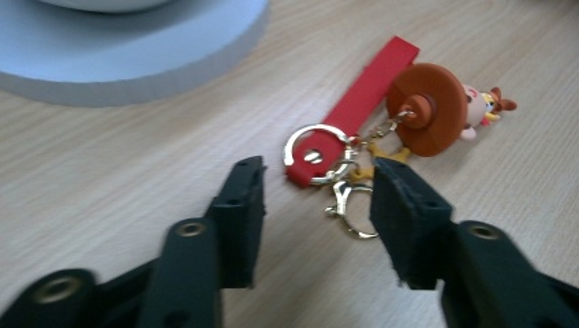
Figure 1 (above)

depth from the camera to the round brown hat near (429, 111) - 121 mm
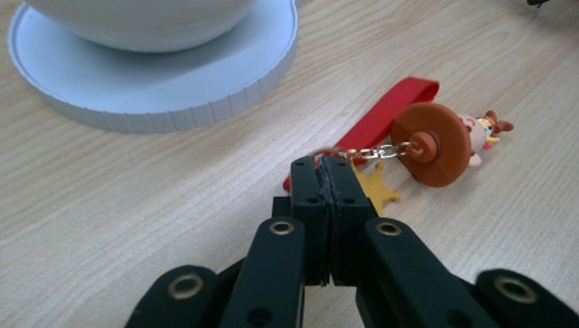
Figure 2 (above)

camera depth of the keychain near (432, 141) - 134 mm
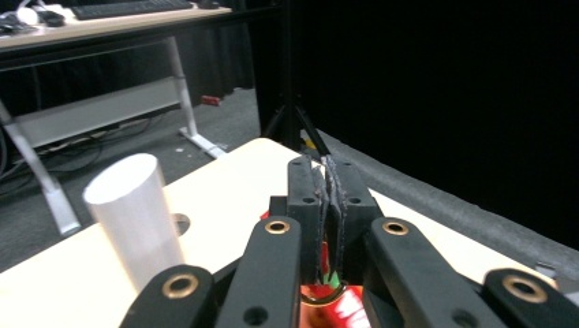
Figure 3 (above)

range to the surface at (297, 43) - 1146 mm
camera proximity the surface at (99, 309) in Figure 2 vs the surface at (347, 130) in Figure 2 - the surface at (99, 309) in Figure 2
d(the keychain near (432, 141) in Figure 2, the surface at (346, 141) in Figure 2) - 40 mm
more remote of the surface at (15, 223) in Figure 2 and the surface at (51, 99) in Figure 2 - the surface at (51, 99) in Figure 2
